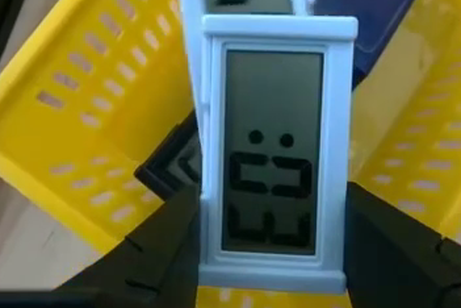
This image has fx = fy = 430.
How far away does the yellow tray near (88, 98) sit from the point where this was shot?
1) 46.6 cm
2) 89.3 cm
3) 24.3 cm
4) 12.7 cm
4) 12.7 cm
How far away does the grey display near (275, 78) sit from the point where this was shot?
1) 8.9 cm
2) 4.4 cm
1) 8.9 cm
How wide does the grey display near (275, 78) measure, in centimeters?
2.0 cm
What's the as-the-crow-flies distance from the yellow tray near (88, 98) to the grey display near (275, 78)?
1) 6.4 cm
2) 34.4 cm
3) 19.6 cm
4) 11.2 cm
1) 6.4 cm
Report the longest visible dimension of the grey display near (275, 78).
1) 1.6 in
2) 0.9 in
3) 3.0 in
1) 1.6 in
